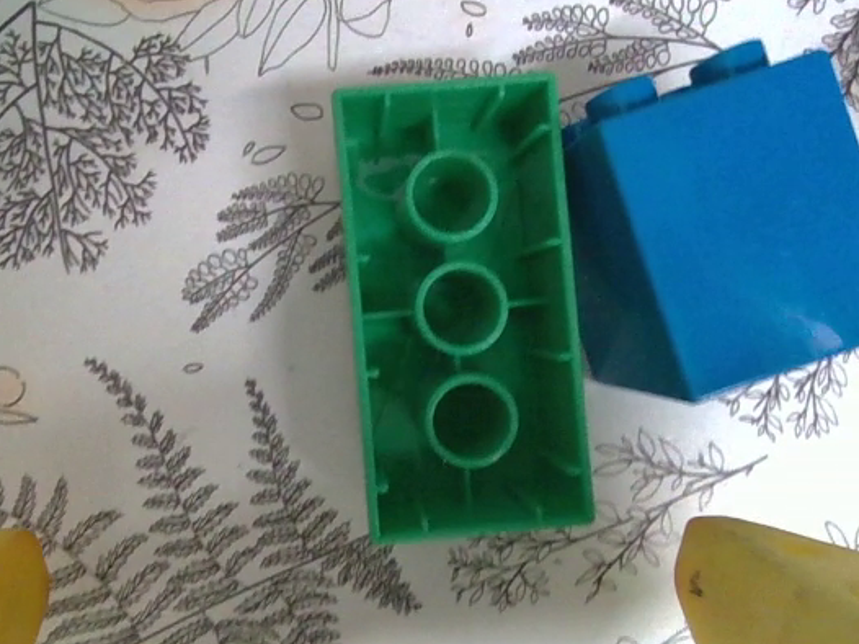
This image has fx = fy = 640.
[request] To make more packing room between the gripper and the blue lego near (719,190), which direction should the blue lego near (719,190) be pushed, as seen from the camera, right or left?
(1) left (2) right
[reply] 2
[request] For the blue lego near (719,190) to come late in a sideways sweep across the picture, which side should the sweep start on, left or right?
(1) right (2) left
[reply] 2
